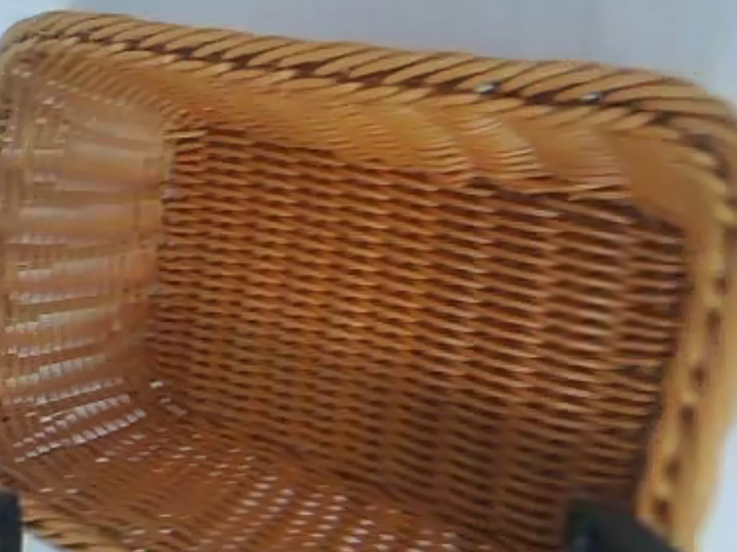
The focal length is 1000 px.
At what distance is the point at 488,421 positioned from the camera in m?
0.351

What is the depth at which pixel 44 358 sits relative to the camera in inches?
15.92

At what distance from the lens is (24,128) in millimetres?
373

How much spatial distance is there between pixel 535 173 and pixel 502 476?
4.10 inches

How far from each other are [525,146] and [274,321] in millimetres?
137

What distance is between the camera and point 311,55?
289mm

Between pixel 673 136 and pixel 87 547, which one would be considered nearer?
pixel 673 136

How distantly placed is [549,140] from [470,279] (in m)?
0.084

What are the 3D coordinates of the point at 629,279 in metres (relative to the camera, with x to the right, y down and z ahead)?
(0.082, 0.001, 0.325)

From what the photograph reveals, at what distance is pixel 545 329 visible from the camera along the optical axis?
34.0 cm

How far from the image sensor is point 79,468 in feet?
1.282

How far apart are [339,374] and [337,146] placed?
8.6cm

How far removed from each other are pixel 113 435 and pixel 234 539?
0.088 meters

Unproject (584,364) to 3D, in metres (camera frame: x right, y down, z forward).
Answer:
(0.070, 0.029, 0.333)

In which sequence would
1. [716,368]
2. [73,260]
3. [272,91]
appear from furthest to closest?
1. [73,260]
2. [272,91]
3. [716,368]

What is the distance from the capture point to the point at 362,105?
0.289 meters

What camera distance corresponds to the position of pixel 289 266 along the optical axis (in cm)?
39.1

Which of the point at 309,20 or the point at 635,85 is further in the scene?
the point at 309,20

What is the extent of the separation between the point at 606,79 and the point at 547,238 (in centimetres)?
10.0

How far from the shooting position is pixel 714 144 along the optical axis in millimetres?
231

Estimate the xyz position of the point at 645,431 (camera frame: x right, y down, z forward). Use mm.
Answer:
(87, 49, 325)

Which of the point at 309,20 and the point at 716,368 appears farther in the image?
the point at 309,20

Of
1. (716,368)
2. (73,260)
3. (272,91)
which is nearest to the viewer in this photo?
(716,368)
